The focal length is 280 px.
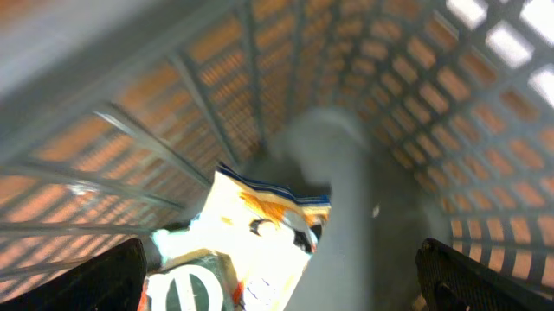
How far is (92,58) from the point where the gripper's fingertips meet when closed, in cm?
9.3

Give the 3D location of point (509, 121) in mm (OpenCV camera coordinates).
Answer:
(159, -24, 193)

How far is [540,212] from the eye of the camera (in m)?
0.211

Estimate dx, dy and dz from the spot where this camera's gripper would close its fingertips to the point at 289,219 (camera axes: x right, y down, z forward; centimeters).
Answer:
(1.0, 2.1, 14.7)

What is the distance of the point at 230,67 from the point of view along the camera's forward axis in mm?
158

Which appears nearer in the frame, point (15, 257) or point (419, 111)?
point (15, 257)

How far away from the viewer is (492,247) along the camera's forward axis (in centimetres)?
25.7

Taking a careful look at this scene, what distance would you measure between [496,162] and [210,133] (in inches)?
8.82

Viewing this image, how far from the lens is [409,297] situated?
29.4cm

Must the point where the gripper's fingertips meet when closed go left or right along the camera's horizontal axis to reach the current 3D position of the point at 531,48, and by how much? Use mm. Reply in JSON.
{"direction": "right", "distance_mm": 144}

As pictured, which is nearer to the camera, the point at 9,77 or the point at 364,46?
the point at 9,77

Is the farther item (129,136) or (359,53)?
(359,53)

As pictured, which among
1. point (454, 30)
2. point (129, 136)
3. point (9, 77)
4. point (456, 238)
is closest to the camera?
point (9, 77)

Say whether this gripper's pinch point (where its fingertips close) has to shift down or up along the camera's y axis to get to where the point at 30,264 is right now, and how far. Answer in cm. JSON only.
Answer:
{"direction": "down", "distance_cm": 3.3}

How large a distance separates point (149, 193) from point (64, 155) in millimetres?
93

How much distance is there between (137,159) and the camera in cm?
16.4

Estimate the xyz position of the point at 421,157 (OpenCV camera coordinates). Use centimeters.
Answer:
(14.5, 0.2, 28.6)

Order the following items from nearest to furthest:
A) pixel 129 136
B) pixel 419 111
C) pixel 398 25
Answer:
pixel 129 136, pixel 398 25, pixel 419 111

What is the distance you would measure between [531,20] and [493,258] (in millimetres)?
207

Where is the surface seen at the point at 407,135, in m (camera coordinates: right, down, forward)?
(0.129, -0.021, 0.283)

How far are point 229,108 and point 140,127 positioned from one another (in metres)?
0.066

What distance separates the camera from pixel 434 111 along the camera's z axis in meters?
0.239

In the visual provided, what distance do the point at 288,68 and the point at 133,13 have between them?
0.419ft

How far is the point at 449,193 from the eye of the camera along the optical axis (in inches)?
11.23

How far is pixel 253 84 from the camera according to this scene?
0.629ft

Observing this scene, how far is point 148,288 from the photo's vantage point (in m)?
0.254
